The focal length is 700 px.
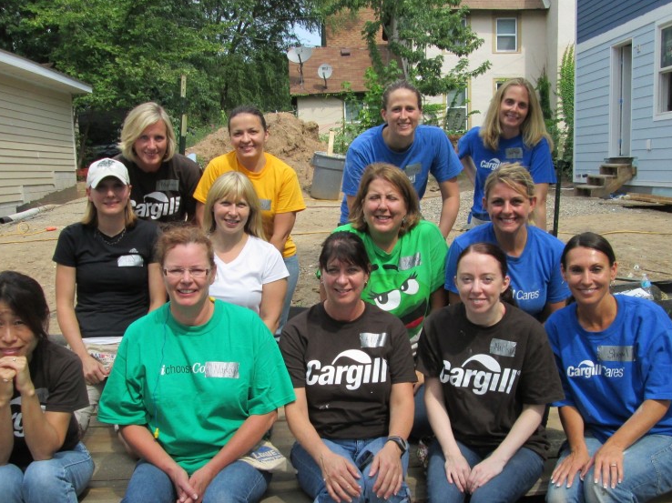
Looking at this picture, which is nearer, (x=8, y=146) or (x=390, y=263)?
(x=390, y=263)

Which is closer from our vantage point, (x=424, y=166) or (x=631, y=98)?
(x=424, y=166)

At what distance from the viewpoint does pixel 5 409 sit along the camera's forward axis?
228 centimetres

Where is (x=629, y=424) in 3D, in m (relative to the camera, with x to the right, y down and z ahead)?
(1.04, 0.61, 2.46)

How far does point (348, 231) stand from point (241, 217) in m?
0.51

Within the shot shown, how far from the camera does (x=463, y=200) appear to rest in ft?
42.9

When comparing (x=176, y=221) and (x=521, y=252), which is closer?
(x=521, y=252)

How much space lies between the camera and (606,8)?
14012mm

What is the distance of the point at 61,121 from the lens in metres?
16.6

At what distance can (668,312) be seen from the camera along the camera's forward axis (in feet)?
17.6

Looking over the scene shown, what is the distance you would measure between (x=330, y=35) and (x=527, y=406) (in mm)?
31124

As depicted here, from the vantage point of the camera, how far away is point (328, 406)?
8.62 ft

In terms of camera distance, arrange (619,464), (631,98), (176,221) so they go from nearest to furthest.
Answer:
(619,464)
(176,221)
(631,98)

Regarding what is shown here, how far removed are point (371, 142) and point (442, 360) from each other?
1539 mm

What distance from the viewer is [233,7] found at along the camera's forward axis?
90.3ft

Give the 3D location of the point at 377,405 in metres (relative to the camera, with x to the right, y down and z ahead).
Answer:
(0.16, 0.58, 2.63)

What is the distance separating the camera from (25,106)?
14.6 meters

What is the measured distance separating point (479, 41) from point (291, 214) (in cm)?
1735

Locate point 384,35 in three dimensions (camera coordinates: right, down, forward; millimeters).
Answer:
(1324, -5868, 19418)

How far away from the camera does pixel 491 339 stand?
261cm

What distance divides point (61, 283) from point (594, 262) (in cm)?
232

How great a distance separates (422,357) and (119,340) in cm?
144

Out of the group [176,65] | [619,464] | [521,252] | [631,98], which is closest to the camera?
[619,464]
